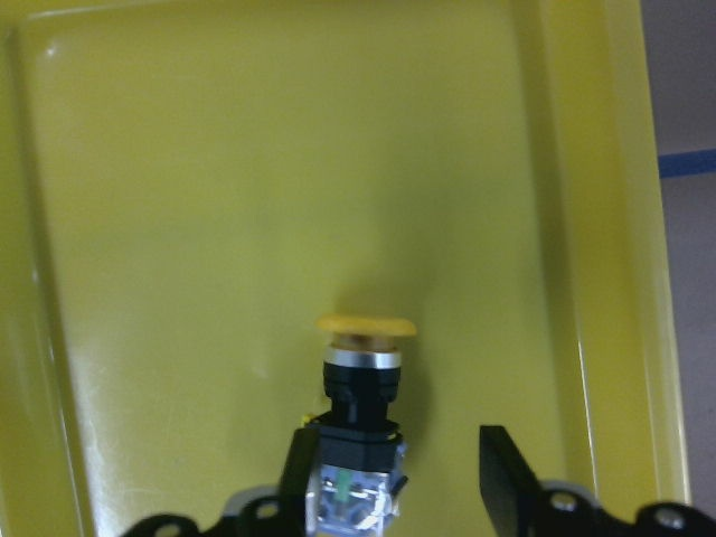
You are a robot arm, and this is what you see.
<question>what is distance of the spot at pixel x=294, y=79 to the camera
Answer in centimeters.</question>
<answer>21.2</answer>
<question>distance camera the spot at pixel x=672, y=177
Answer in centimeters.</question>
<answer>22.5</answer>
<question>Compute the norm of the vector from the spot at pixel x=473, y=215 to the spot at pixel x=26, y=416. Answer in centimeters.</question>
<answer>19.1</answer>
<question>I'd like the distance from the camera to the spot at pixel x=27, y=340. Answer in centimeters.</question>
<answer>19.7</answer>
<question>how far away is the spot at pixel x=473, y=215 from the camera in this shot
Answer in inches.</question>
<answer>8.6</answer>
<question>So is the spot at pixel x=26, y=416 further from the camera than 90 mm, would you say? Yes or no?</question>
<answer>yes</answer>
